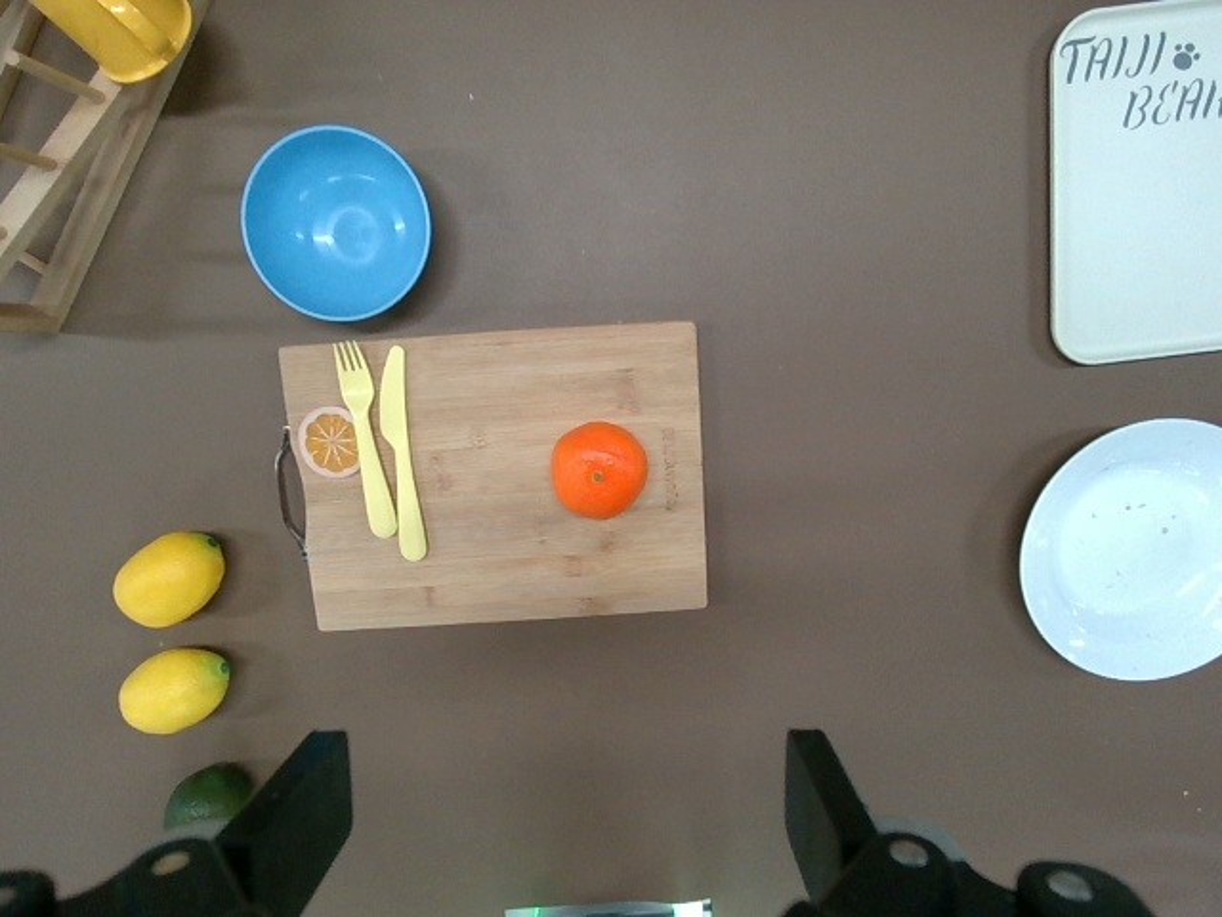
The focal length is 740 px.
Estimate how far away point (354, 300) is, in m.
0.56
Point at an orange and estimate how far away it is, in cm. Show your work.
Location: (325, 434)
Edge pixels: (328, 407), (328, 476)
Apparent size = 476 − 407 = 69 px
Physical size ≈ 5.5 cm
Depth = focal length × physical size ÷ apparent size = 740 × 5.5 ÷ 69 = 59.0 cm
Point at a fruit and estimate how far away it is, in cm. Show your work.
Location: (600, 463)
Edge pixels: (600, 421), (600, 518)
Apparent size = 518 − 421 = 97 px
Physical size ≈ 7.3 cm
Depth = focal length × physical size ÷ apparent size = 740 × 7.3 ÷ 97 = 55.7 cm
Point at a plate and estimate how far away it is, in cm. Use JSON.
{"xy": [1121, 539], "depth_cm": 62.6}
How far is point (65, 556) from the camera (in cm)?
61.9
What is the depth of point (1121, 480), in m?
0.61
